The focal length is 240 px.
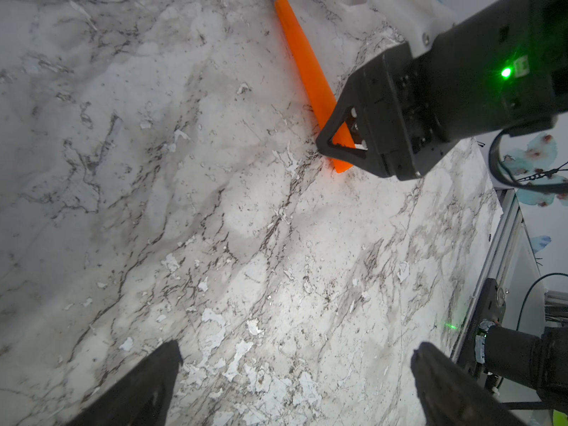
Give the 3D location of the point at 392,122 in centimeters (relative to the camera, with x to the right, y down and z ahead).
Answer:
(5.9, -4.6, 12.8)

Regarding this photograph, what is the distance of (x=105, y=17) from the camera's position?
0.150 m

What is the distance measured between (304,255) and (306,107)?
0.129 meters

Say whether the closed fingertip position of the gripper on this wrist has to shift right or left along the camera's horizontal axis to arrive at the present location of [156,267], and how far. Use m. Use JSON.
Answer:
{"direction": "left", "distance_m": 0.084}

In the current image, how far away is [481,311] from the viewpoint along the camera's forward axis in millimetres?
363

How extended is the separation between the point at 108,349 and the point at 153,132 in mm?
125

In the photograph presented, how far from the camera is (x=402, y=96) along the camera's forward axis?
124 mm

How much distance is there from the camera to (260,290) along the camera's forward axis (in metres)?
0.189

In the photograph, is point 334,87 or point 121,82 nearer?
point 121,82

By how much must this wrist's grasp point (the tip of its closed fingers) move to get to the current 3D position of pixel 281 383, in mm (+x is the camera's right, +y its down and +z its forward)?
(-5, 79, 99)

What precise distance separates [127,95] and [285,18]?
5.81 inches

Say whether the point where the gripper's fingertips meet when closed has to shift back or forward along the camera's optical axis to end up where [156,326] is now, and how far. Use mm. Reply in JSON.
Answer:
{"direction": "forward", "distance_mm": 58}

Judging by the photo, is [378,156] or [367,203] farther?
[367,203]

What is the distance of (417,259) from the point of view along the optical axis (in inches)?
11.94

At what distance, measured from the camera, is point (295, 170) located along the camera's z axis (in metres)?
0.214

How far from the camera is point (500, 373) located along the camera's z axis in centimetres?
31.4

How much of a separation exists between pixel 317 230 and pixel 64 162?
0.590 feet

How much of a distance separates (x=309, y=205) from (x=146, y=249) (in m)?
0.132

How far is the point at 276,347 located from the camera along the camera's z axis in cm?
19.3

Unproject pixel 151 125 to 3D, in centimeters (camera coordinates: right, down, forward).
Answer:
(-8.6, -5.3, 15.8)

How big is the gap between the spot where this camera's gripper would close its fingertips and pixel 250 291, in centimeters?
9.5

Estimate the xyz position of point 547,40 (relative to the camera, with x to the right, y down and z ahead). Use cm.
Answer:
(8.9, -5.5, 7.8)

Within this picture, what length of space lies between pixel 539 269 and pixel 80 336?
2.722ft

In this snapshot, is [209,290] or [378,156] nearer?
[378,156]

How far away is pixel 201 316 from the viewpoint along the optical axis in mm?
166

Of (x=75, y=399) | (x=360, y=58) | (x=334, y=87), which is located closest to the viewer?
(x=75, y=399)

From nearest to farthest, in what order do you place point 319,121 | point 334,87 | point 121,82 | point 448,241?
point 121,82, point 319,121, point 334,87, point 448,241
